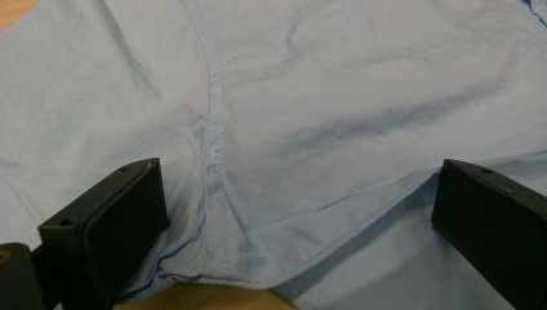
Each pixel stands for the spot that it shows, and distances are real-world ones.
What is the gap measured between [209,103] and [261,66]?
0.036m

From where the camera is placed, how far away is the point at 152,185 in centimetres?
8.2

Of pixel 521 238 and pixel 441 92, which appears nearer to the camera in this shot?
pixel 521 238

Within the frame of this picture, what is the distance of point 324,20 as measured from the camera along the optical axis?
139 millimetres

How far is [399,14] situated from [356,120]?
8.0cm

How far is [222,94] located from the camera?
0.106 meters

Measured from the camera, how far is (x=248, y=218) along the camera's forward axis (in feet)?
0.296

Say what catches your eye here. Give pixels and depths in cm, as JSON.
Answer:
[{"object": "shirt", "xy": [310, 97], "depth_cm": 10.2}]

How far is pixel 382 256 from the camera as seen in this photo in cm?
8.7

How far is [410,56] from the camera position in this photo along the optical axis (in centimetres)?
12.7

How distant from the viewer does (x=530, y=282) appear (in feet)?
0.197

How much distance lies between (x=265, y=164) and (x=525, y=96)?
10.1 cm

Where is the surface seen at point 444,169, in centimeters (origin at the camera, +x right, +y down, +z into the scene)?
(5.1, 0.4, 8.4)

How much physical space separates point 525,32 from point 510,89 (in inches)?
2.11

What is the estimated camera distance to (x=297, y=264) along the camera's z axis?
3.32 inches

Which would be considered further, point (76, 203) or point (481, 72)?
point (481, 72)

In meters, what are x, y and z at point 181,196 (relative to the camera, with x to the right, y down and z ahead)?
(-0.031, 0.014, 0.095)
